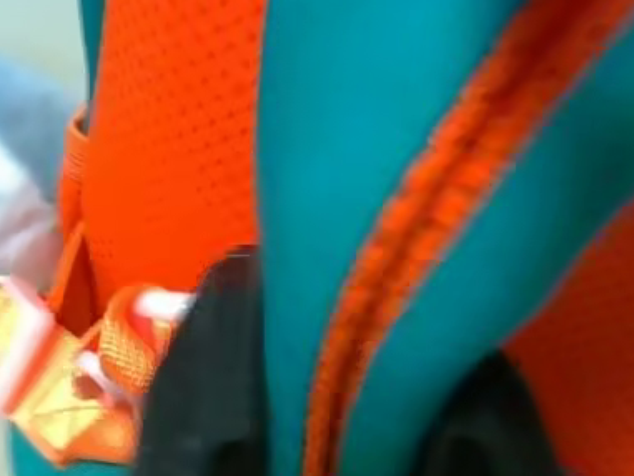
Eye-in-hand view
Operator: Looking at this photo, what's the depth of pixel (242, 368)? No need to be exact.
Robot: Roughly 8 cm from the viewpoint.
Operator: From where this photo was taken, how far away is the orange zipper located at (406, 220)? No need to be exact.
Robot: Estimated at 7 cm.
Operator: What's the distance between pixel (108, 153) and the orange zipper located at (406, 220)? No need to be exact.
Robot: approx 9 cm
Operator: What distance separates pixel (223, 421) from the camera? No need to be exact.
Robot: I'd say 8 cm.
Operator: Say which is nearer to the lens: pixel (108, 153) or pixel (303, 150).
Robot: Going with pixel (303, 150).
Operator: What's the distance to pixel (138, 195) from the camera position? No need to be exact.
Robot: Its depth is about 14 cm.
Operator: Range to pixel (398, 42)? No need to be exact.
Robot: The depth is 6 cm.
